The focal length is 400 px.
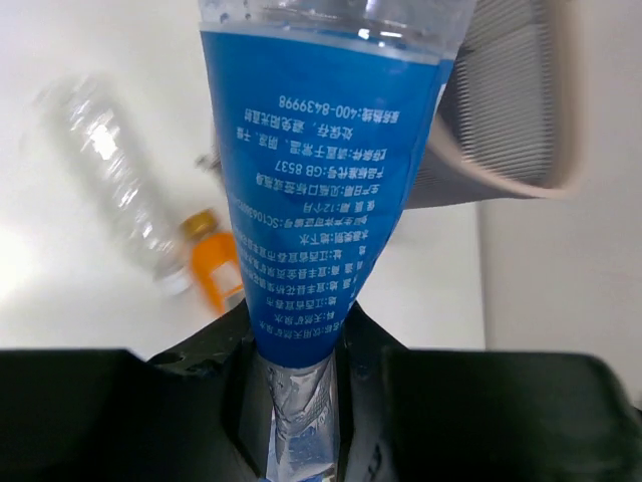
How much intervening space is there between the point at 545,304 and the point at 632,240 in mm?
170

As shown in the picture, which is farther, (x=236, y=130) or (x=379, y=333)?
(x=379, y=333)

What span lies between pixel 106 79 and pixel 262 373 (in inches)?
16.67

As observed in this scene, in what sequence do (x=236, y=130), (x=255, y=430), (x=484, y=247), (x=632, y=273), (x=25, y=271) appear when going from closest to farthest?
1. (x=236, y=130)
2. (x=255, y=430)
3. (x=25, y=271)
4. (x=632, y=273)
5. (x=484, y=247)

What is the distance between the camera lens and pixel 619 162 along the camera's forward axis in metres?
0.624

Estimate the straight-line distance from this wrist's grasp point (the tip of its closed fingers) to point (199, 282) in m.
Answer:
0.292

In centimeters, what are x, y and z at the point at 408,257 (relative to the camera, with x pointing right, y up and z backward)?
(14.7, -2.1, -66.1)

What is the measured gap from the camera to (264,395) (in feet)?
0.320

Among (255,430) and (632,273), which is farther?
(632,273)

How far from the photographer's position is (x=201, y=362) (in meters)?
0.071

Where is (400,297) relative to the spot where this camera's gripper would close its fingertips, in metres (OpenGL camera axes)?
(0.135, -0.069, -0.490)

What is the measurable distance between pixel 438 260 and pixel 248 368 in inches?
26.43

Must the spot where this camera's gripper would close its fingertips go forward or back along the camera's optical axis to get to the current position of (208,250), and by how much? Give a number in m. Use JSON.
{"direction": "forward", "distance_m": 0.253}

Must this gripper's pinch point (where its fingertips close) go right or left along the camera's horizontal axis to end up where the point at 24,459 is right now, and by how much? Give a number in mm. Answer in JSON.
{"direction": "left", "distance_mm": 16}

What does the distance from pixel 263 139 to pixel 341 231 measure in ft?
0.067

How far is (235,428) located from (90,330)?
1.216ft

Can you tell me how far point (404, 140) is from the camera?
0.064 meters

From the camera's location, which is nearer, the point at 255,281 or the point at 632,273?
the point at 255,281

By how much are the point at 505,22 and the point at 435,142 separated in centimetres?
26.8

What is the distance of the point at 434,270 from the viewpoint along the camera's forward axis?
70.2 cm

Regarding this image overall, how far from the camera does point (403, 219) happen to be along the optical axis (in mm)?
664

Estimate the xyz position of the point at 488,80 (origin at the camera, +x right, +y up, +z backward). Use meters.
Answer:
(0.177, 0.173, -0.413)

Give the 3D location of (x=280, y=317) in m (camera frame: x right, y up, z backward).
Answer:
(-0.008, -0.015, -0.080)

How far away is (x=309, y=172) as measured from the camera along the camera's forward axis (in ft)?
0.204

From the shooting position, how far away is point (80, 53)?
1.285 feet

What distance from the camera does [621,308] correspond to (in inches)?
24.05

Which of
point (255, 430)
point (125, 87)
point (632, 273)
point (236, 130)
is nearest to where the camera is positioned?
point (236, 130)
